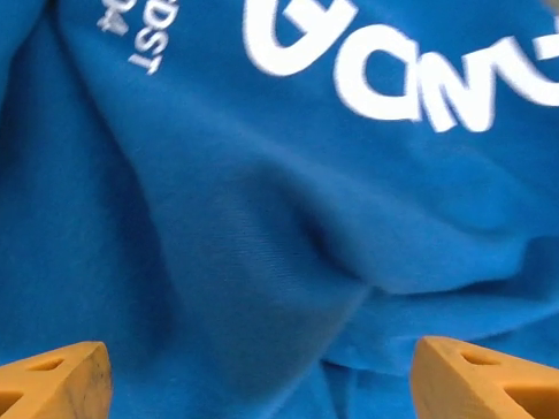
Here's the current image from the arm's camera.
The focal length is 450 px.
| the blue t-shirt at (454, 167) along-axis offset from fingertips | 5.4 cm. |
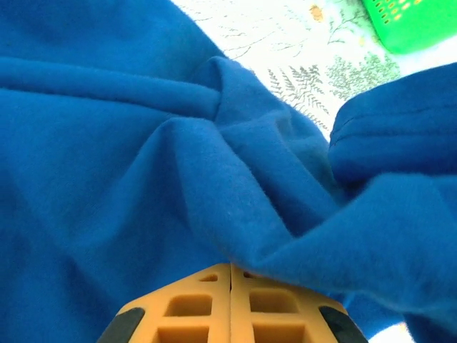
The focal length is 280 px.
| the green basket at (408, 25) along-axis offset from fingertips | 27.2 cm. |
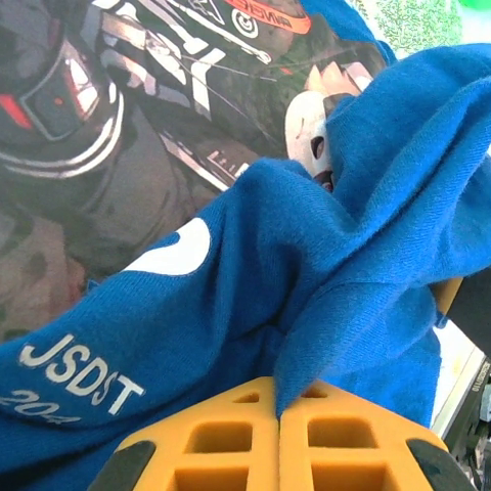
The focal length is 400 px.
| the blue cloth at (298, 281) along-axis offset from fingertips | 0.9 cm. |
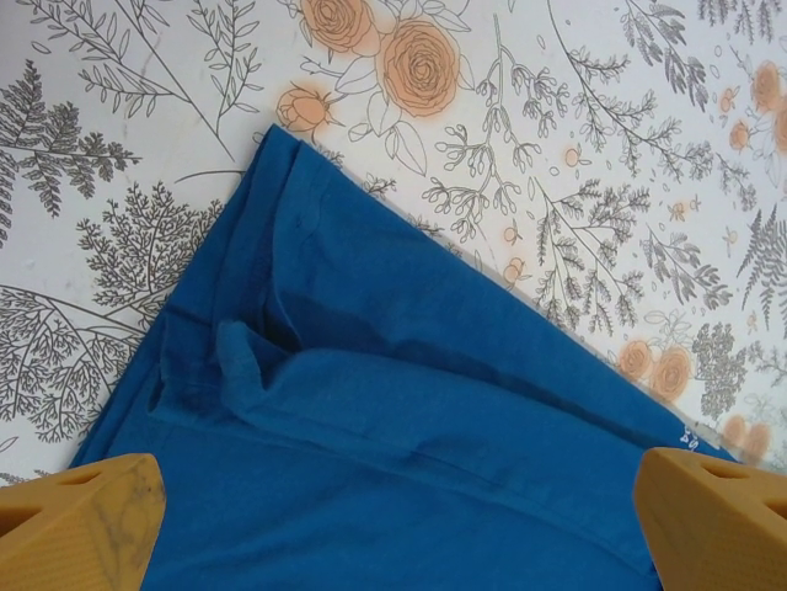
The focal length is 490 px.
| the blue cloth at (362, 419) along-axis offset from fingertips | 9.6 cm. |
